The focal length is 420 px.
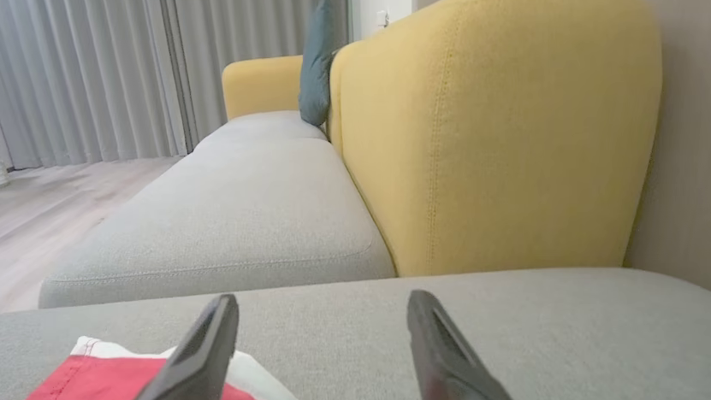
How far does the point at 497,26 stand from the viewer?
52.1cm

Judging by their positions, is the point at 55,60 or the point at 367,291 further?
the point at 55,60

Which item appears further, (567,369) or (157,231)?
(157,231)

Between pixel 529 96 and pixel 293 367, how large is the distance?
415mm

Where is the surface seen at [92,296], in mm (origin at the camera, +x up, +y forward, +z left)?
(-137, 570, 384)

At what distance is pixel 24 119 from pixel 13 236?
2.21 m

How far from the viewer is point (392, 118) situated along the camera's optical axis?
69.7 cm

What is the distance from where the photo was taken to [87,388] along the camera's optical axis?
0.21 m

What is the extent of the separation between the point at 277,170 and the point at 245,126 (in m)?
1.09

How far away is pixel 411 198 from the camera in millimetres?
606

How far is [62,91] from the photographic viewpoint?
11.256ft

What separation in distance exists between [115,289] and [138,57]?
3432 millimetres

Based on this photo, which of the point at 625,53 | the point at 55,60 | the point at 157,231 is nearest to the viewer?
the point at 625,53

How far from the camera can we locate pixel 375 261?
2.159ft

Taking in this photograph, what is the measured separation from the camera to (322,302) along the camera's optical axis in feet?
1.33

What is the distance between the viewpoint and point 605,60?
1.747ft

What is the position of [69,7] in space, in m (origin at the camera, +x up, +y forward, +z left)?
(1.495, 3.303, 2.207)

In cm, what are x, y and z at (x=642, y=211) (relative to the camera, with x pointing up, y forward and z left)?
(-1.8, 61.2, -39.2)

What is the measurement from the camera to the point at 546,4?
0.53m

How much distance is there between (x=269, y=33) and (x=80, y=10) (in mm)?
1468

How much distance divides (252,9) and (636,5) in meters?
3.42

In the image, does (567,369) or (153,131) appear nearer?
(567,369)

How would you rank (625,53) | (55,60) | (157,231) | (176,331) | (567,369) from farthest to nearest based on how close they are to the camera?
(55,60) > (157,231) > (625,53) > (176,331) > (567,369)
